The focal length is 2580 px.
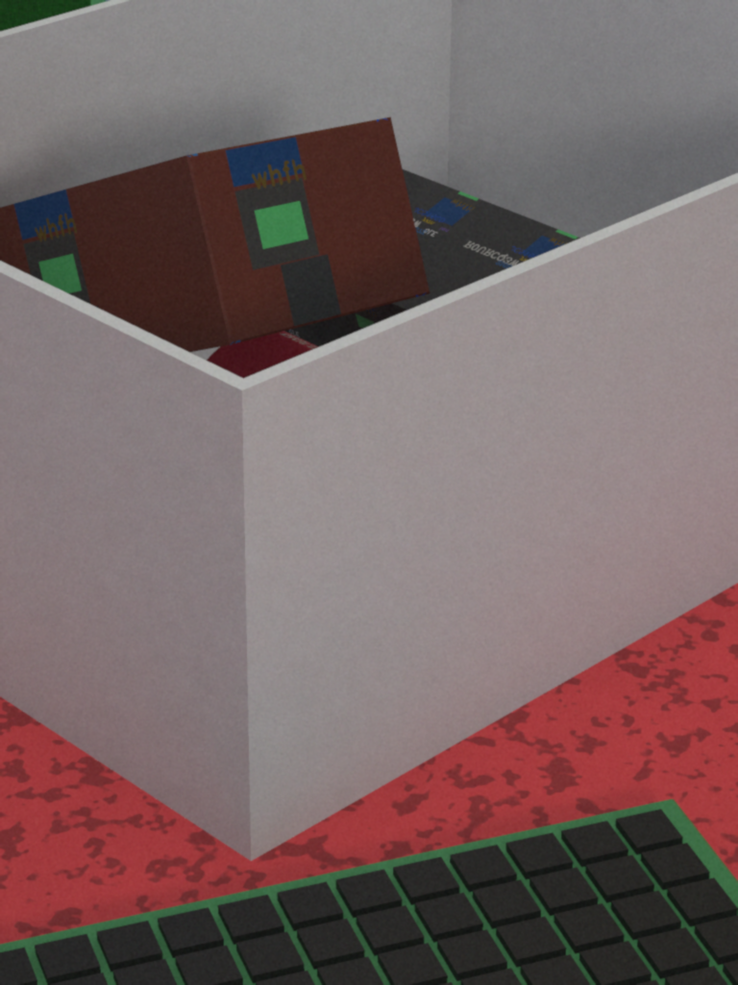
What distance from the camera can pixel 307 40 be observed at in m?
1.140

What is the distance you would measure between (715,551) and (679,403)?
0.078 m

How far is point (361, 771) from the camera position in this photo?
85.9cm

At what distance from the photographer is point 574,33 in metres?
1.149

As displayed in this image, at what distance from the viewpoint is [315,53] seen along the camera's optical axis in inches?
45.13

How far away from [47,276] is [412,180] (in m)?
0.205

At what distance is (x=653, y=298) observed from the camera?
0.881m

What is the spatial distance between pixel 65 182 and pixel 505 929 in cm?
42.5

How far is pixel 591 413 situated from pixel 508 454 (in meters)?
0.041

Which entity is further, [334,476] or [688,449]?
[688,449]

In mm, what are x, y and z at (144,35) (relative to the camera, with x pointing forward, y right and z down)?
(1071, -93, -190)

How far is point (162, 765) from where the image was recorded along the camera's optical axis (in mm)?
853

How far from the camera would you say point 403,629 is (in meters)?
0.847

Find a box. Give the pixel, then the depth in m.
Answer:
(232, 238), 0.882 m

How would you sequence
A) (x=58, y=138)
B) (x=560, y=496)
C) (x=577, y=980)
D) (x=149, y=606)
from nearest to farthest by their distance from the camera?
1. (x=577, y=980)
2. (x=149, y=606)
3. (x=560, y=496)
4. (x=58, y=138)

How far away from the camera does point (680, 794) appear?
867mm

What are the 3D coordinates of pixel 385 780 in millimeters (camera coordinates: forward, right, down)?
(871, 6, 97)

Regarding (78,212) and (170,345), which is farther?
(78,212)
